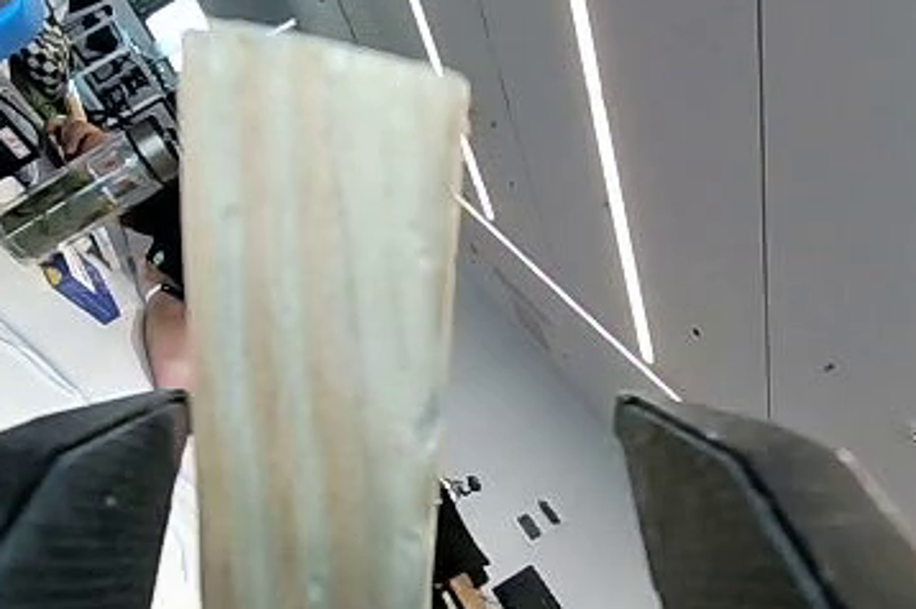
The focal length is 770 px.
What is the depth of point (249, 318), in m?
0.08
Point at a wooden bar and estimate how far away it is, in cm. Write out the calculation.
Pixel: (318, 175)
Endpoints: (197, 470), (432, 486)
Span in pixels = √((432 - 197)² + (486 - 470)²) = 236 px
Actual span ≈ 2.6 cm
Depth = focal length · actual span / span in pixels = 770 · 2.6 / 236 = 8.5 cm
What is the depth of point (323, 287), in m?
0.08
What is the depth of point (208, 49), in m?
0.08
